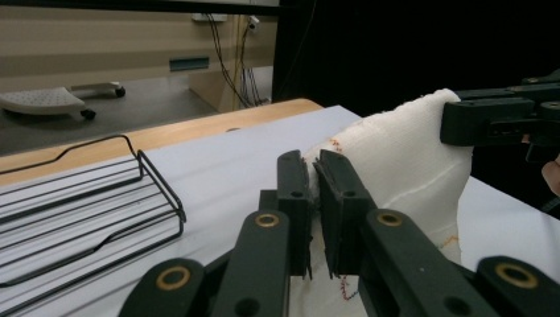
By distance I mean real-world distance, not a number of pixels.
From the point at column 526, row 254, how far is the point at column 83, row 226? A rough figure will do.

distance from the point at column 526, row 254 to the point at column 83, row 226 is roughly 492 millimetres

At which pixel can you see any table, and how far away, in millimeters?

column 225, row 164, 404 millimetres

